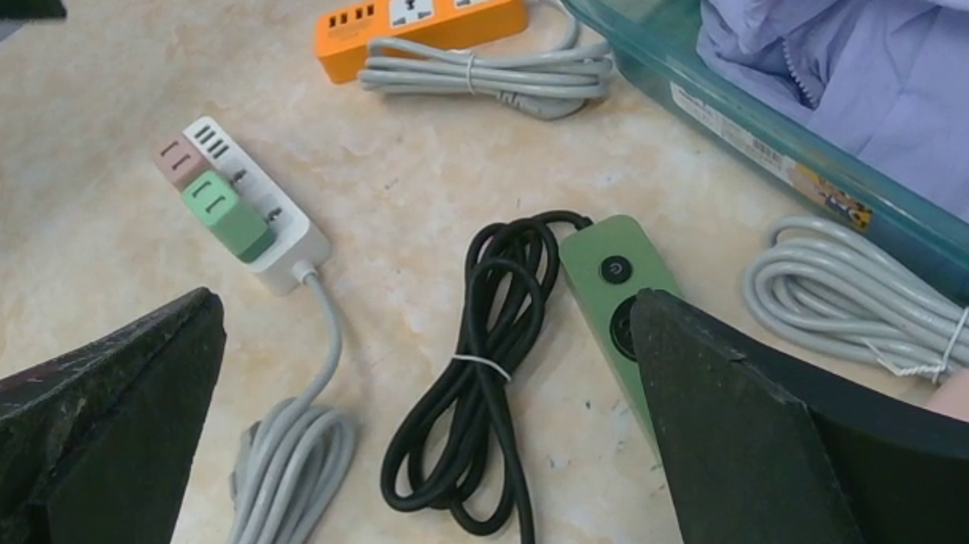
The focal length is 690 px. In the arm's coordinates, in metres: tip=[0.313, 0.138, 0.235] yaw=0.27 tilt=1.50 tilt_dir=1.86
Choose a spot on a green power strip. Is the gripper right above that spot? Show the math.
Green power strip: at (611, 260)
Going straight down, the gripper lands at: (560, 521)
Gap right in the image ≈ 0.041 m
Gap up in the image ≈ 0.116 m
Image right, in the arm's axes = (cos(yaw), sin(yaw)) = (cos(0.27), sin(0.27)) = (0.964, 0.267)
Image up, in the arm's axes = (-sin(yaw), cos(yaw)) = (-0.267, 0.964)
Move = gap right * image right + gap up * image up = 0.041 * (0.964, 0.267) + 0.116 * (-0.267, 0.964) = (0.009, 0.123) m
Target = tip + move = (0.313, 0.138) + (0.009, 0.123) = (0.322, 0.261) m
Distance to move = sqrt(0.009^2 + 0.123^2) = 0.123 m
Lined up (within 0.02 m)? 0.123 >= 0.02, so no
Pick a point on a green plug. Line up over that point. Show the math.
Green plug: at (223, 210)
Going straight down, the gripper lands at: (560, 521)
Gap right in the image ≈ -0.165 m
Gap up in the image ≈ 0.156 m
Image right, in the arm's axes = (cos(yaw), sin(yaw)) = (cos(0.27), sin(0.27)) = (0.964, 0.267)
Image up, in the arm's axes = (-sin(yaw), cos(yaw)) = (-0.267, 0.964)
Move = gap right * image right + gap up * image up = -0.165 * (0.964, 0.267) + 0.156 * (-0.267, 0.964) = (-0.201, 0.106) m
Target = tip + move = (0.313, 0.138) + (-0.201, 0.106) = (0.112, 0.244) m
Distance to move = sqrt((-0.201)^2 + 0.106^2) = 0.227 m
Lined up already (within 0.02 m)? 0.227 >= 0.02, so no
